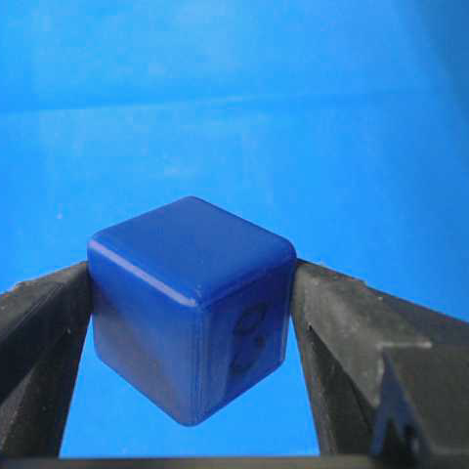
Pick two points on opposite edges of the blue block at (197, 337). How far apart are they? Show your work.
Physical size ~ 5.8 cm
Opposite edges: (187, 197), (203, 419)
Size in pixels = sqrt((203 - 187)**2 + (419 - 197)**2) = 223 px
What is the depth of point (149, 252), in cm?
14.4
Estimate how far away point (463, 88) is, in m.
0.530
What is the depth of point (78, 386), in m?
0.422
